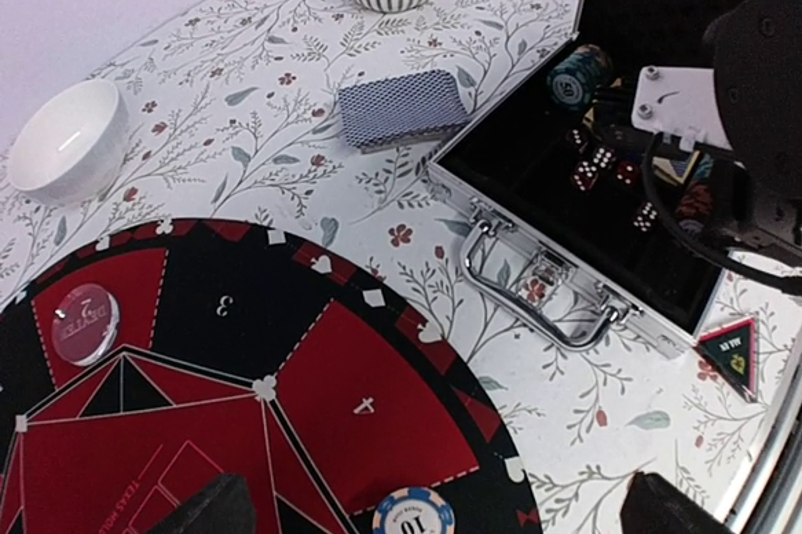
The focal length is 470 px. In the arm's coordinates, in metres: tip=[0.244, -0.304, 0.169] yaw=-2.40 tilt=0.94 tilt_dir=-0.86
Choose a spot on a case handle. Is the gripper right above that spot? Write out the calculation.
Case handle: pixel (612, 314)
Spot straight below the gripper: (429, 501)
Offset right in the image ≈ 0.108 m
Offset up in the image ≈ 0.102 m
Image right, in the arm's axes = (cos(yaw), sin(yaw)) = (cos(-2.40), sin(-2.40)) = (-0.737, -0.675)
Image up, in the arm's axes = (-sin(yaw), cos(yaw)) = (0.675, -0.737)
Move = offset right * image right + offset up * image up = 0.108 * (-0.737, -0.675) + 0.102 * (0.675, -0.737) = (-0.011, -0.148) m
New position = tip + move = (0.244, -0.304) + (-0.011, -0.148) = (0.233, -0.452) m
Length of the move = sqrt((-0.011)^2 + (-0.148)^2) = 0.148 m
Lined up (within 0.02 m)? 0.148 >= 0.02, so no
